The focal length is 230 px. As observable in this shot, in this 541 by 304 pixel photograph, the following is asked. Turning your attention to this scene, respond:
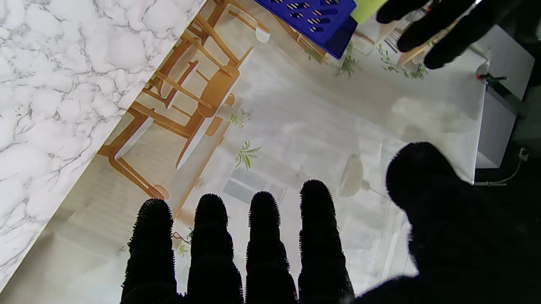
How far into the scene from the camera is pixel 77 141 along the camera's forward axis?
34.2cm

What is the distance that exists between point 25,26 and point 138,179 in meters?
0.39

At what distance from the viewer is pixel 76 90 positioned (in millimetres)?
285

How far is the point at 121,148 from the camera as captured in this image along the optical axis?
522mm

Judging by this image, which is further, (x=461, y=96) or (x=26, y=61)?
(x=461, y=96)

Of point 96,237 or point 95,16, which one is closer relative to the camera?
point 95,16

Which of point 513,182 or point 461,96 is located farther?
point 513,182

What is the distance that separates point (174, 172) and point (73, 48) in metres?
0.35

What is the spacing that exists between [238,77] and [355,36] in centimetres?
52.9

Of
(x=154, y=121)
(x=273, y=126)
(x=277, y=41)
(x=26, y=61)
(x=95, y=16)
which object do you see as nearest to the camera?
(x=26, y=61)

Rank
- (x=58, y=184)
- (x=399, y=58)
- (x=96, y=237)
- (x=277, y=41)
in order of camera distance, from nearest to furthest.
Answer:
(x=58, y=184) < (x=96, y=237) < (x=277, y=41) < (x=399, y=58)

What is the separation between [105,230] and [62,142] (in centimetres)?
24.0

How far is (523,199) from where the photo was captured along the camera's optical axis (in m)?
1.83

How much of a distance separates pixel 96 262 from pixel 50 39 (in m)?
0.41

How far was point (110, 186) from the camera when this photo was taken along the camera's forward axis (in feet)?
1.63

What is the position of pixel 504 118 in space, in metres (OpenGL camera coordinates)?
(1.896, 0.290, -1.795)

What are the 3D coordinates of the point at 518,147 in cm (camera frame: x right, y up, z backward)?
(205.7, 5.7, -182.9)

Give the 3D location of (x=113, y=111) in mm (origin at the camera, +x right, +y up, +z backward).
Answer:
(-258, 74, -390)

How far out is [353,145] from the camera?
720 millimetres

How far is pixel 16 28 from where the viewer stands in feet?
0.59

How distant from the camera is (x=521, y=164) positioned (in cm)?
185.5

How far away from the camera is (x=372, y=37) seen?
0.90 meters

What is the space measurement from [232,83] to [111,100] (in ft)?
1.16
